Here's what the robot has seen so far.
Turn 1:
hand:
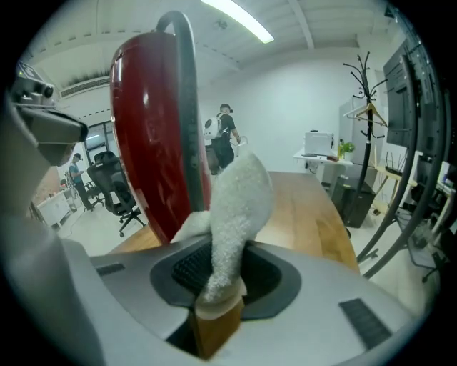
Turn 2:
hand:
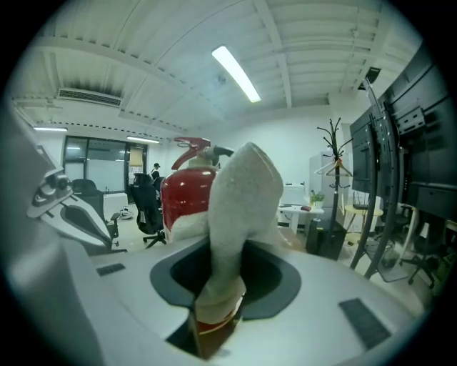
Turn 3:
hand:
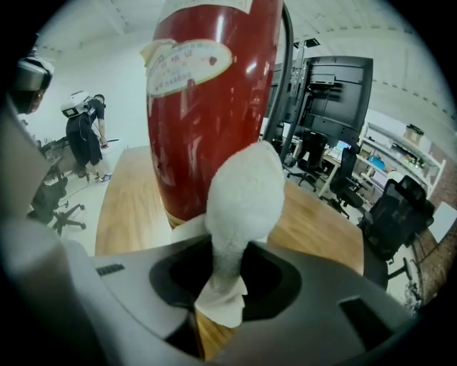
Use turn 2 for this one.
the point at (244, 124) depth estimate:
2.54 metres.
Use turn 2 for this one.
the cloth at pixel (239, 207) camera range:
0.07 metres.
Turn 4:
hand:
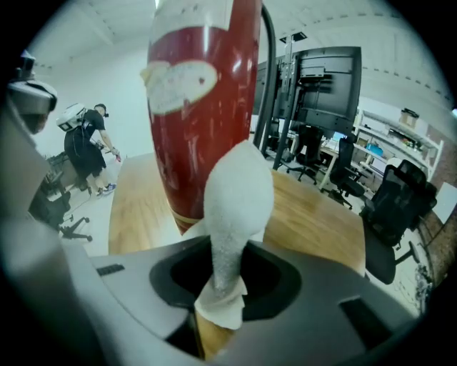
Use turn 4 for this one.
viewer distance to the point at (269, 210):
0.08 metres.
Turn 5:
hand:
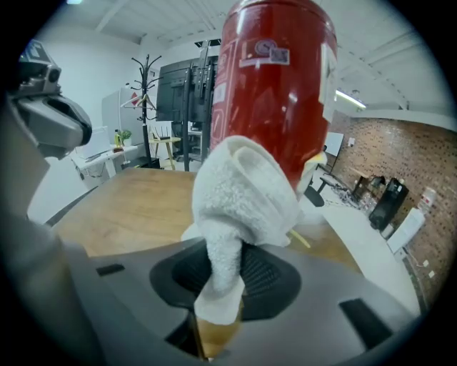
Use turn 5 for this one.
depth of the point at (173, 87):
0.80 metres.
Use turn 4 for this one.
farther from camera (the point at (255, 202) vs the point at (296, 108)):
The point at (296, 108).
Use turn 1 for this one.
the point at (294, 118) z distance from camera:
1.68 metres.
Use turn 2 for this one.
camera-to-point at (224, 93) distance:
1.95 metres.
